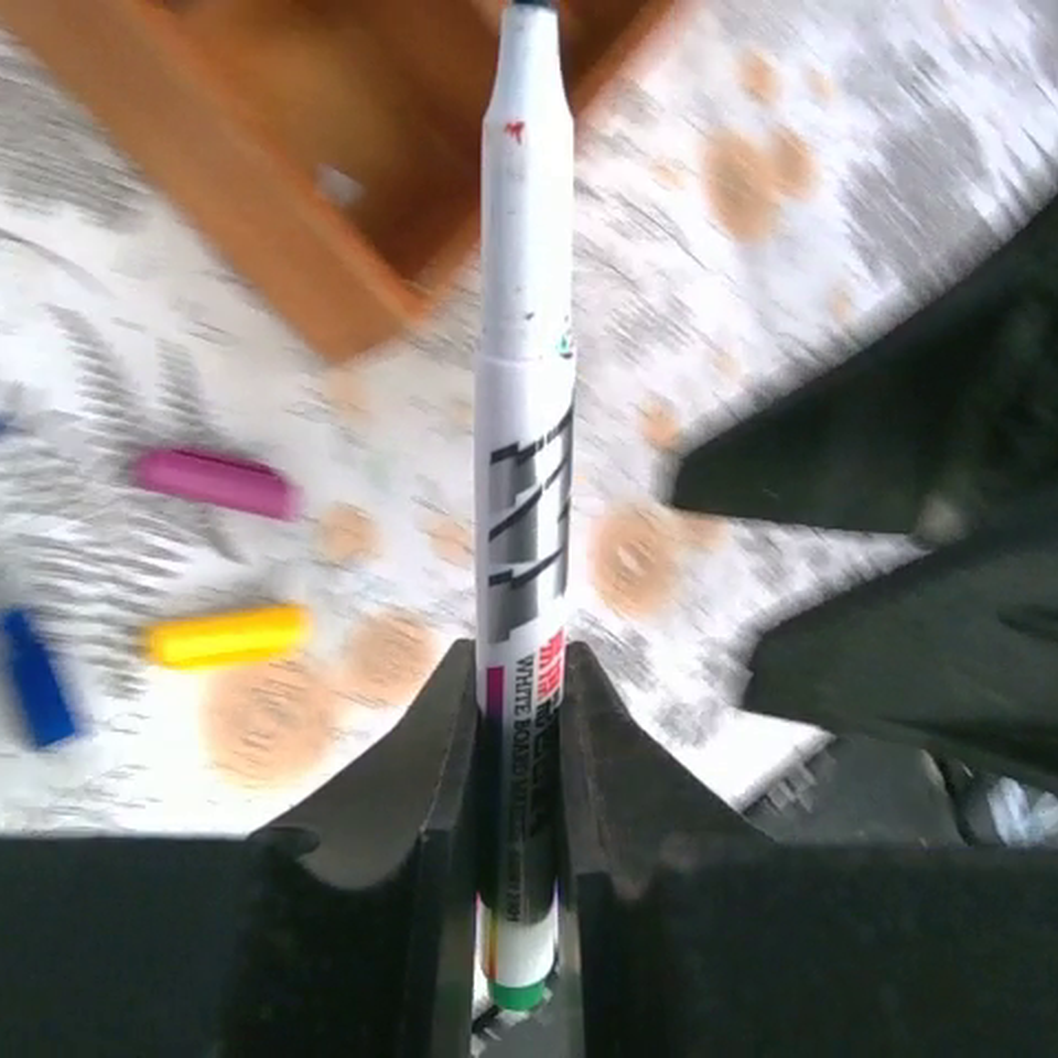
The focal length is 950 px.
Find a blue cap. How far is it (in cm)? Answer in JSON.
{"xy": [49, 717], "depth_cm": 21.7}
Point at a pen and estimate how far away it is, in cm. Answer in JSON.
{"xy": [523, 358], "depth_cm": 8.9}
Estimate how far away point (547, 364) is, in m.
0.090
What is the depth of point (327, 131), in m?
0.280
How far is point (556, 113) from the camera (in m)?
0.080
